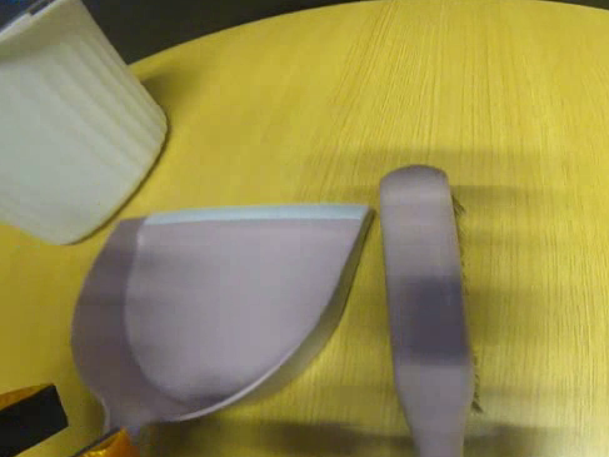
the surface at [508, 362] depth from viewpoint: 6.0 inches
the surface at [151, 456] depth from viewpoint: 7.7 inches
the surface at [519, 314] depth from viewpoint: 6.4 inches
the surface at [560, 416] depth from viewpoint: 5.2 inches
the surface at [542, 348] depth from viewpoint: 5.9 inches
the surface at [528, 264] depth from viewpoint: 6.8 inches
